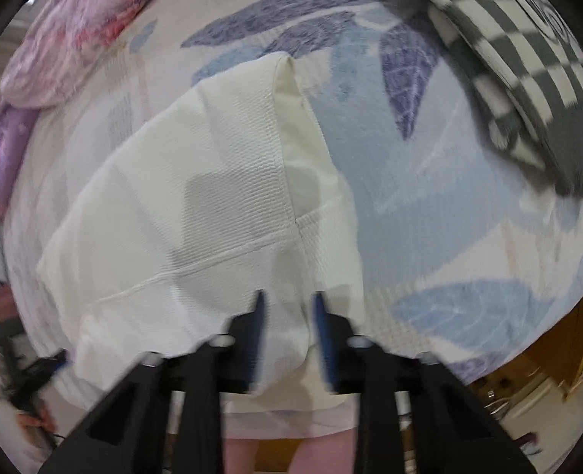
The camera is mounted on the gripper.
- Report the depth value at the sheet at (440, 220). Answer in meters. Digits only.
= 0.158
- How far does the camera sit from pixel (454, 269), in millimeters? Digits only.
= 159
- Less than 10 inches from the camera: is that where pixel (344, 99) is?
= yep
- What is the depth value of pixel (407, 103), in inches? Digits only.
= 5.9
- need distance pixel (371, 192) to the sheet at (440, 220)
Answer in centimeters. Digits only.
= 6.1
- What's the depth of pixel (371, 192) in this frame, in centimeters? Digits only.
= 16.7
